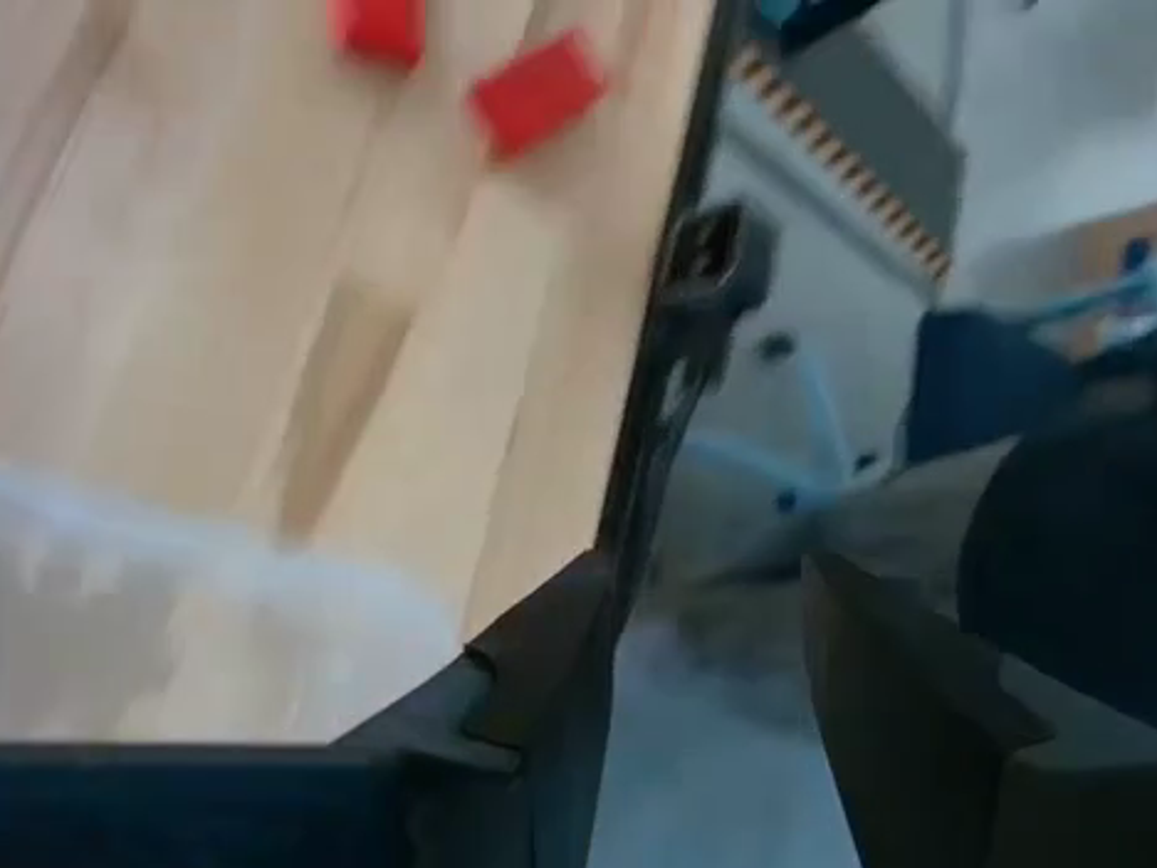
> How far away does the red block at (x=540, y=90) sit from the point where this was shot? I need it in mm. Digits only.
326
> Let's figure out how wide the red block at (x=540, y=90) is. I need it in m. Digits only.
0.032
